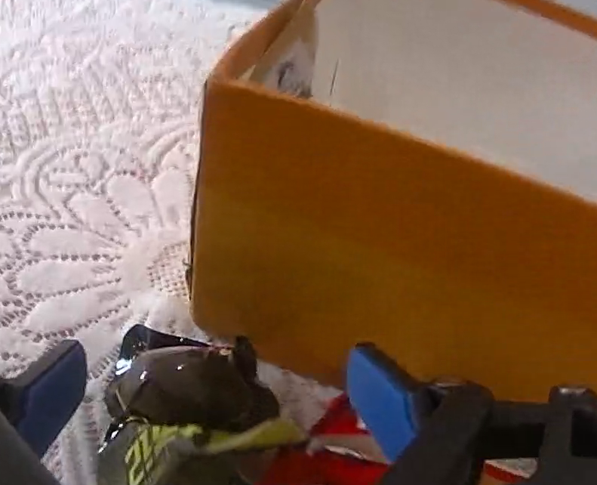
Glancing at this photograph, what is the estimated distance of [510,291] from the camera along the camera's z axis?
0.163m

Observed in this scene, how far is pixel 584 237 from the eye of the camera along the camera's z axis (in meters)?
0.143

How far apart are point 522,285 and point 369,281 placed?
4.9 centimetres

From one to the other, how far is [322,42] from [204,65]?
0.436ft

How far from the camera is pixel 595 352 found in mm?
166

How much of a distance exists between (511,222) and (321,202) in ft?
0.182

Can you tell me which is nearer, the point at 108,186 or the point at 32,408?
the point at 32,408

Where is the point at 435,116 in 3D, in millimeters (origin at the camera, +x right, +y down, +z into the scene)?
(91, -81, 361)

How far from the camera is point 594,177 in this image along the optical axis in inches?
13.66

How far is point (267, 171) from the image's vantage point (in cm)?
16.5

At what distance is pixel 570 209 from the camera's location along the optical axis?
0.457 ft

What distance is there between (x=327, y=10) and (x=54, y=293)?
7.72 inches

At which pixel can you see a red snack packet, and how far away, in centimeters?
(323, 444), 17.1 centimeters

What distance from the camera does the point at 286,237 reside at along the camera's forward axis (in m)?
0.179

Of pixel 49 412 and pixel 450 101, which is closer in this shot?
pixel 49 412

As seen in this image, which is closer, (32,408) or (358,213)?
(32,408)

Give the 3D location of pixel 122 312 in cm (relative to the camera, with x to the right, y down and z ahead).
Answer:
(-7.4, 3.0, 23.2)

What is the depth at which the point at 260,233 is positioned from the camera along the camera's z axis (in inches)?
7.17
